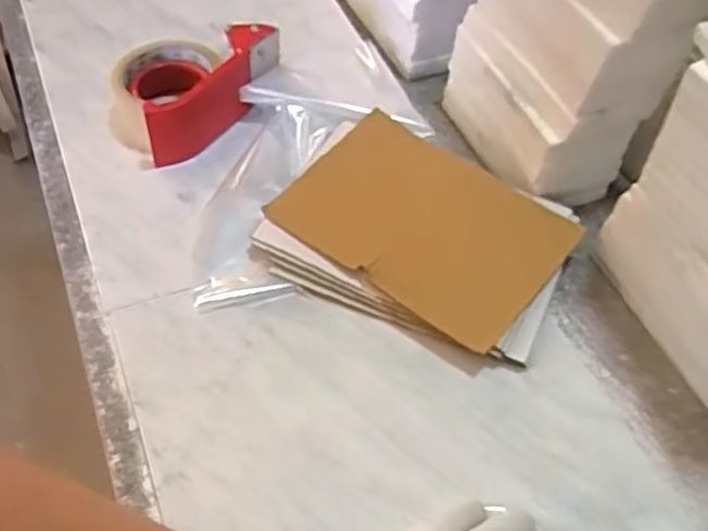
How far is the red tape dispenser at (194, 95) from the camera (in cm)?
62.4
